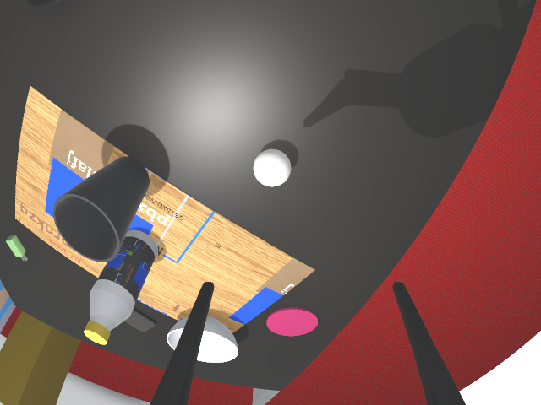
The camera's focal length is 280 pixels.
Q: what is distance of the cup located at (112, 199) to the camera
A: I'd say 23.6 centimetres.
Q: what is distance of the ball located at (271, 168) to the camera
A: I'd say 27.2 centimetres.
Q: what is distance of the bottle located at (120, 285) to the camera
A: I'd say 29.1 centimetres.
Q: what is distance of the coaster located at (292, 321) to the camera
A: I'd say 47.1 centimetres.
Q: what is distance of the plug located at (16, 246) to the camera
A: I'd say 39.5 centimetres.
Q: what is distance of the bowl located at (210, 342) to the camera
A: I'd say 50.3 centimetres.
